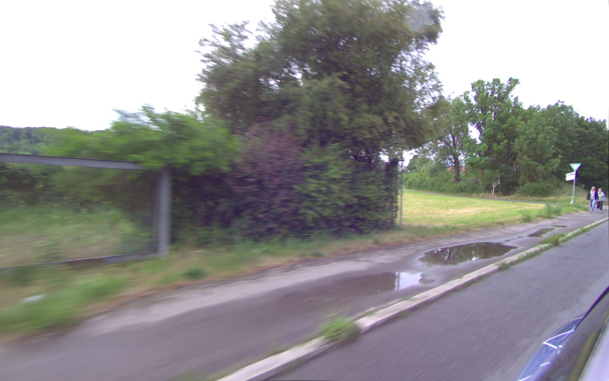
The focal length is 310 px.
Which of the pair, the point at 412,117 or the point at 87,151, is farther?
the point at 412,117

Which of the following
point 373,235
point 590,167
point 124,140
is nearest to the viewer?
point 124,140

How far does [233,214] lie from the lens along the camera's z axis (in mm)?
7856

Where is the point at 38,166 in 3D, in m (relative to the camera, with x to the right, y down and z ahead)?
(-3.88, -0.29, 4.66)

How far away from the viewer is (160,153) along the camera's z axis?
18.2 feet

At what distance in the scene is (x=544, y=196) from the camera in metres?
35.4

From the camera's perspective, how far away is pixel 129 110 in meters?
5.97

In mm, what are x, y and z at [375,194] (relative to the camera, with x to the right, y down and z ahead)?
(2070, 203, 8739)

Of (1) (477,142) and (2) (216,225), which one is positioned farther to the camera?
(1) (477,142)

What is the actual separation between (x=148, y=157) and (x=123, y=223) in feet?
3.83

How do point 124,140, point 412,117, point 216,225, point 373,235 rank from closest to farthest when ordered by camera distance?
point 124,140, point 216,225, point 373,235, point 412,117

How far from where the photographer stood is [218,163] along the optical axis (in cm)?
630

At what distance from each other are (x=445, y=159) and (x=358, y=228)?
4611cm

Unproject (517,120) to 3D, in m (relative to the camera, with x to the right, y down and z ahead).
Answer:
(27.74, -8.17, 40.29)

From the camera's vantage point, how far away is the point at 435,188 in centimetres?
5135

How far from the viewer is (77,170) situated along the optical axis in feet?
19.4

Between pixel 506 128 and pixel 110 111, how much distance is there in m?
48.1

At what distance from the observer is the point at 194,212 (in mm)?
7271

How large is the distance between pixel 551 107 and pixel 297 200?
52.6m

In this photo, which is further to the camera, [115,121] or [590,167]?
[590,167]

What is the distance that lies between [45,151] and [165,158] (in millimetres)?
1822

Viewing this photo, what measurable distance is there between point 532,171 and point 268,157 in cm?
4556

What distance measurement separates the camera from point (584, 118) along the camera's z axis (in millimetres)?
40452
